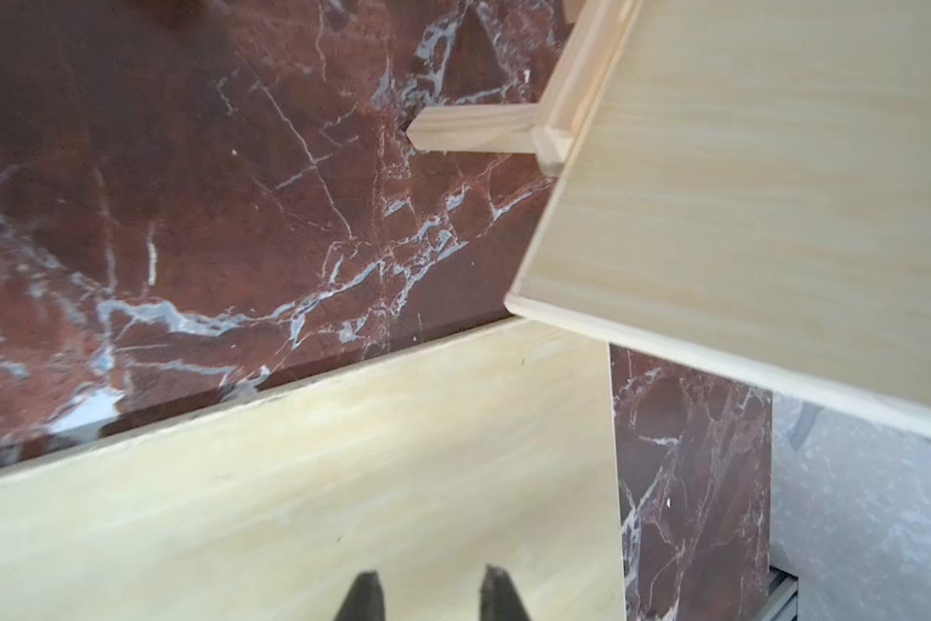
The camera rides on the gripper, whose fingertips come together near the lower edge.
right of the claw: the pale wooden board at column 95, row 601?
no
How much farther forward along the approach axis is the pale wooden board at column 95, row 601 than the fingertips, in centimetres? Digits only.
4.1
